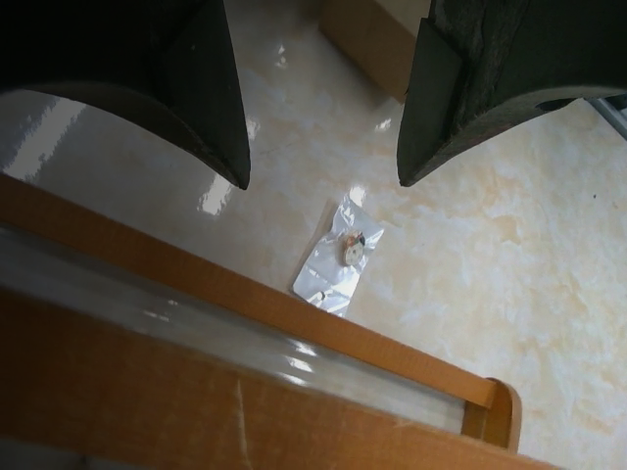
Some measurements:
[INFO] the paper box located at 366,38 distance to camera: 0.281 metres
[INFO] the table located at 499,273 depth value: 0.350 metres
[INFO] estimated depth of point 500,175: 0.376 metres
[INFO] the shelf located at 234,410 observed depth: 0.073 metres
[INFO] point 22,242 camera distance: 0.187 metres
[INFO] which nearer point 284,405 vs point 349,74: point 284,405
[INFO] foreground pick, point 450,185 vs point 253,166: point 253,166
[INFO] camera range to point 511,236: 0.369 metres
